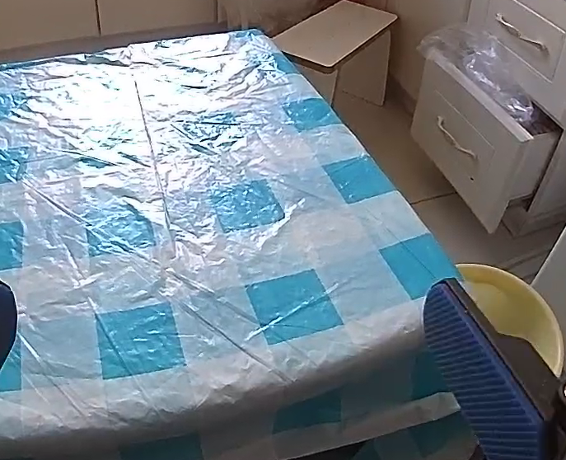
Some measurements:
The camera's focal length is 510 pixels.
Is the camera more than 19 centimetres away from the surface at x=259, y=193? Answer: yes
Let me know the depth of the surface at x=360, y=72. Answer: 131.4 centimetres or so.
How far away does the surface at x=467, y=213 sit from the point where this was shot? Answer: About 107.3 centimetres from the camera.
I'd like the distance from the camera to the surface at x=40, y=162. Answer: Estimated at 45.5 centimetres.
